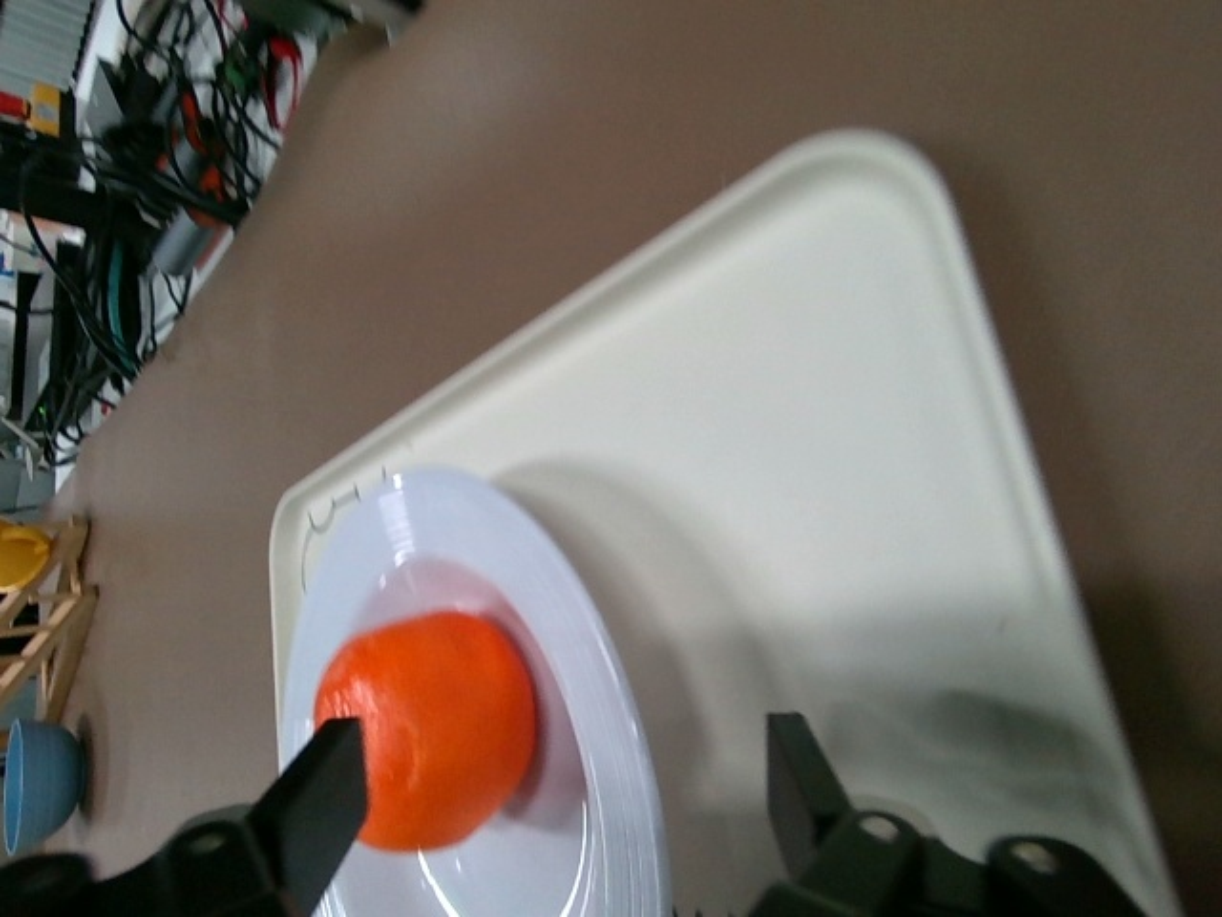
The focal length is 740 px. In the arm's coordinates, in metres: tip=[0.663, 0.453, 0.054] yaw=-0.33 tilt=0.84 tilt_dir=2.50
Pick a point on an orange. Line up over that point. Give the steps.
Orange: pixel (440, 692)
Where the gripper would land: (713, 696)
Offset right in the image ≈ -0.069 m
Offset up in the image ≈ -0.002 m
Image right, in the arm's axes = (cos(yaw), sin(yaw)) = (cos(-0.33), sin(-0.33)) = (0.946, -0.324)
Image up, in the arm's axes = (-sin(yaw), cos(yaw)) = (0.324, 0.946)
Move = offset right × image right + offset up × image up = -0.069 × (0.946, -0.324) + (-0.002) × (0.324, 0.946) = (-0.066, 0.020) m
New position = tip + move = (0.663, 0.453) + (-0.066, 0.020) = (0.597, 0.473) m
Length of the move = √((-0.066)² + 0.020²) = 0.069 m
Lined up before the move (within 0.02 m)? 0.069 ≥ 0.02, so no
